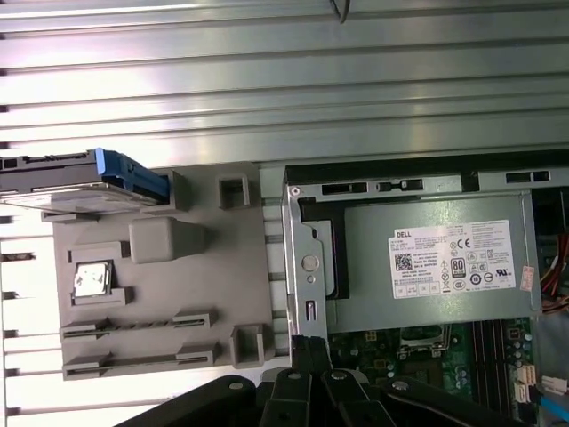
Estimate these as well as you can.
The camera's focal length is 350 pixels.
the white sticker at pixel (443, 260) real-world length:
77 mm
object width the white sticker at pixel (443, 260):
41 mm
